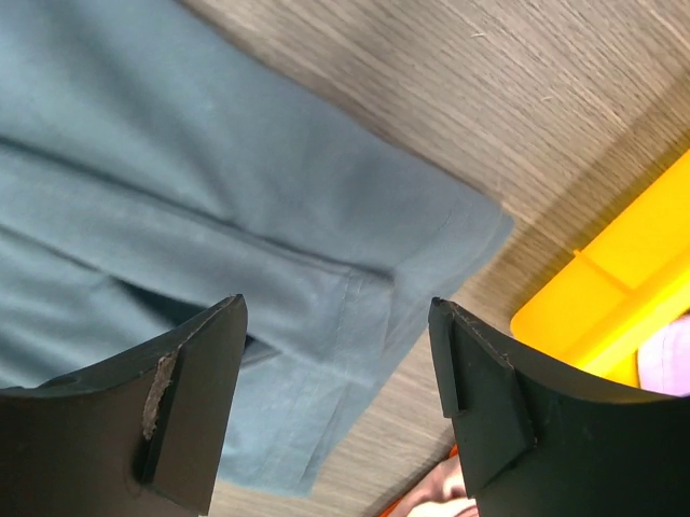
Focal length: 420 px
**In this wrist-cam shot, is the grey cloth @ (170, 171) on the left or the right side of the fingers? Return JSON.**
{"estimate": "left"}

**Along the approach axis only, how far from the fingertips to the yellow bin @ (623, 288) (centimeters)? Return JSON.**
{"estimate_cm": 1.1}

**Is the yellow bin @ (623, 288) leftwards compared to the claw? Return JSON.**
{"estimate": false}

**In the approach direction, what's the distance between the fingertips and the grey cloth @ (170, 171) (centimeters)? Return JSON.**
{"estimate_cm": 5.3}

